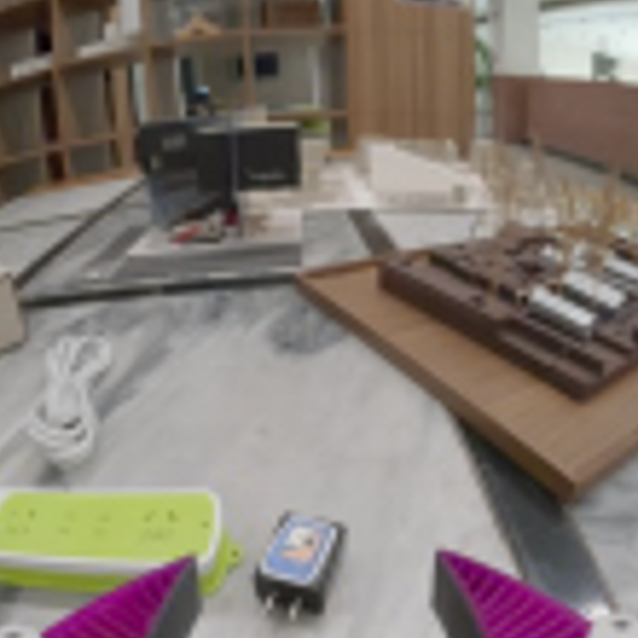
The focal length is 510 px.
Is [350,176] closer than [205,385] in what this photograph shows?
No

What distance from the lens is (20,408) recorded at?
410mm

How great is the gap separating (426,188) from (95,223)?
74.4cm

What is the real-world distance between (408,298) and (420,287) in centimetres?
2.3

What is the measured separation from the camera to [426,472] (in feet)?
1.09

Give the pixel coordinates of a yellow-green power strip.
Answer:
(89, 536)

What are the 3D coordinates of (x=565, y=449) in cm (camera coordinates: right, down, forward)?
(18.3, 9.2, 33.5)

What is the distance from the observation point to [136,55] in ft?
8.12

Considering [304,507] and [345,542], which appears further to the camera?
[304,507]

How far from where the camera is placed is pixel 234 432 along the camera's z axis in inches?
14.96

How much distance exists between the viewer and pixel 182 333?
0.54m

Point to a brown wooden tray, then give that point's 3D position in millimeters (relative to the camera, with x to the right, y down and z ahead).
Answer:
(536, 321), at (218, -1, 477)

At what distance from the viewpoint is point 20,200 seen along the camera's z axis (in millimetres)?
1529

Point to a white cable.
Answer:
(66, 403)

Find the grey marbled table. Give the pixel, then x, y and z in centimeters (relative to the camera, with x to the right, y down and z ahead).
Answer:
[524,501], at (13.7, 11.8, 30.0)

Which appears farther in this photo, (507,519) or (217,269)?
(217,269)

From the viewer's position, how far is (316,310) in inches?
22.74

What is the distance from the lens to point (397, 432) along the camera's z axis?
0.38 meters

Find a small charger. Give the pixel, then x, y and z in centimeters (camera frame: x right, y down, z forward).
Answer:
[292,565], at (-1.3, 12.5, 23.6)

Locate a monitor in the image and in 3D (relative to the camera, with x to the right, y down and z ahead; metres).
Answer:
(223, 159), at (-0.140, -0.241, 0.724)

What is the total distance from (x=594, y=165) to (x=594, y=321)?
6166 millimetres

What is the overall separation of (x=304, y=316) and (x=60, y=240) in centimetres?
64.7

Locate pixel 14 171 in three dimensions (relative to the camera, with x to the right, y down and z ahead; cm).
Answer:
(-198.1, -102.4, 280.2)
